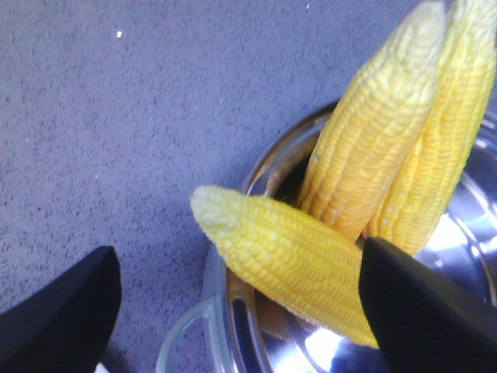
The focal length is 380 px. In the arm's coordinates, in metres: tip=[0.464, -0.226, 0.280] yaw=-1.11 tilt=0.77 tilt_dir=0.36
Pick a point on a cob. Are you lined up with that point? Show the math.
Cob: at (368, 136)
Where the gripper would land if it went straight down: (219, 288)
Offset right in the picture ≈ 0.067 m
Offset up in the picture ≈ 0.068 m
Picture right, in the arm's axes = (cos(yaw), sin(yaw)) = (cos(-1.11), sin(-1.11)) = (0.445, -0.896)
Picture up, in the arm's axes = (-sin(yaw), cos(yaw)) = (0.896, 0.445)
Move = offset right * picture right + offset up * picture up = 0.067 * (0.445, -0.896) + 0.068 * (0.896, 0.445) = (0.091, -0.030) m
Target = tip + move = (0.464, -0.226) + (0.091, -0.030) = (0.555, -0.256) m
Distance to move = sqrt(0.091^2 + (-0.030)^2) = 0.096 m
Lined up (within 0.02 m)? 0.096 >= 0.02, so no
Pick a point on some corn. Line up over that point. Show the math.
Corn: at (275, 246)
Where the gripper would land if it went straight down: (219, 288)
Offset right in the picture ≈ 0.022 m
Offset up in the picture ≈ 0.015 m
Picture right, in the arm's axes = (cos(yaw), sin(yaw)) = (cos(-1.11), sin(-1.11)) = (0.445, -0.896)
Picture up, in the arm's axes = (-sin(yaw), cos(yaw)) = (0.896, 0.445)
Move = offset right * picture right + offset up * picture up = 0.022 * (0.445, -0.896) + 0.015 * (0.896, 0.445) = (0.023, -0.013) m
Target = tip + move = (0.464, -0.226) + (0.023, -0.013) = (0.487, -0.239) m
Distance to move = sqrt(0.023^2 + (-0.013)^2) = 0.026 m
Lined up before the move (within 0.02 m)? 0.026 >= 0.02, so no
